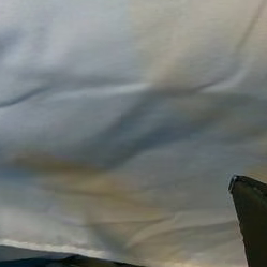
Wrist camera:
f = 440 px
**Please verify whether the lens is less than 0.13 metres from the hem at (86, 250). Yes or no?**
no

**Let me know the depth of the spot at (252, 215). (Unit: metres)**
0.108 metres

